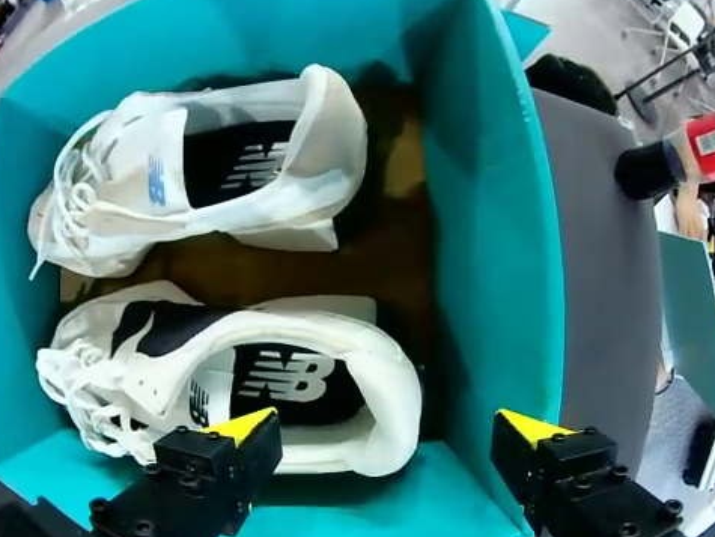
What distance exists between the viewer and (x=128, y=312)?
0.158 meters

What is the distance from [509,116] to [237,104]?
14.2cm

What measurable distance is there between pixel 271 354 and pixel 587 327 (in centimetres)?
27.9

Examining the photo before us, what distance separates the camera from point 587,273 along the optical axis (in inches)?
9.71

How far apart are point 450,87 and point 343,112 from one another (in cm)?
10.1

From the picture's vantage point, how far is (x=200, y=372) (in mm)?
129

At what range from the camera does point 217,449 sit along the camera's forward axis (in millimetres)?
69

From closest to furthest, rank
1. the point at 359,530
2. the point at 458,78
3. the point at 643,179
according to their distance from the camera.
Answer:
the point at 359,530 < the point at 458,78 < the point at 643,179

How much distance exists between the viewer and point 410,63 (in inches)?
8.09

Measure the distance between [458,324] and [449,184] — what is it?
89 mm

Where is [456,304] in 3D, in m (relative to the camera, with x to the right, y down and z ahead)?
(0.060, 0.022, 0.185)

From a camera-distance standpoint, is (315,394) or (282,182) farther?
(315,394)

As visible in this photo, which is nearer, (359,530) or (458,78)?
(359,530)

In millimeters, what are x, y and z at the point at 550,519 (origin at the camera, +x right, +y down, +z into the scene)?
(49, 64, 51)

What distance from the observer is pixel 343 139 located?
0.414ft

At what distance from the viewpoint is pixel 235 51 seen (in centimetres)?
17.7

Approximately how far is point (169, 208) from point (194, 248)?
10.0 cm

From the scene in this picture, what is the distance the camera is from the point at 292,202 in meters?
0.140

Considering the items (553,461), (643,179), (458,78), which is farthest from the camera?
(643,179)

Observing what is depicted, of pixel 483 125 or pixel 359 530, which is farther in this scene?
pixel 483 125

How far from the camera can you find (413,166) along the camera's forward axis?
237 millimetres

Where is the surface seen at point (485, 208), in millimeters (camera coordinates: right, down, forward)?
(62, -31, 146)

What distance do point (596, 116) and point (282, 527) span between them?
480 millimetres
